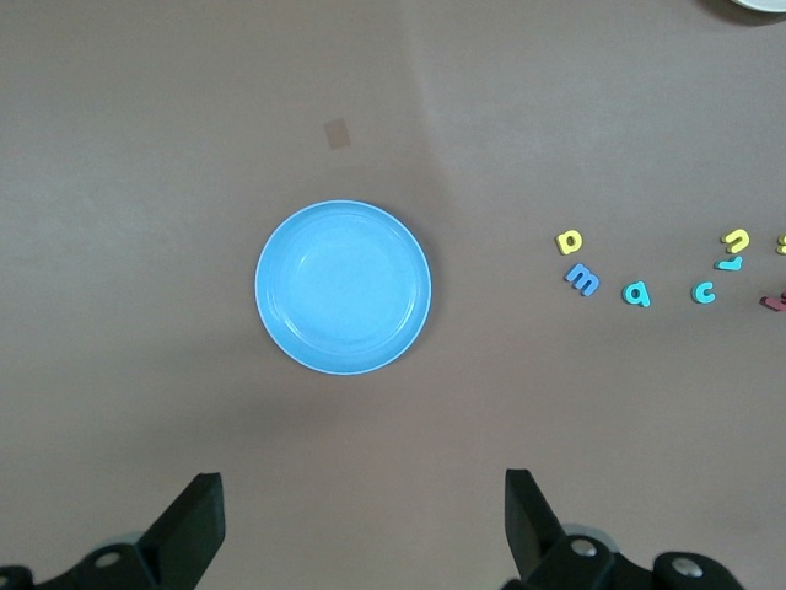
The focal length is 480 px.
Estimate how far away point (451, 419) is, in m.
0.585
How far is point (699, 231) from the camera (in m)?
0.548
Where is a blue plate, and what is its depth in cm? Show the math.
Location: (342, 269)
Opposite edges: (256, 287), (430, 287)
Size in pixels = 430 − 256 = 174 px
Physical size ≈ 19.6 cm
Depth = focal length × physical size / size in pixels = 480 × 19.6 / 174 = 54.1 cm
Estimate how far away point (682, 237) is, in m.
0.549
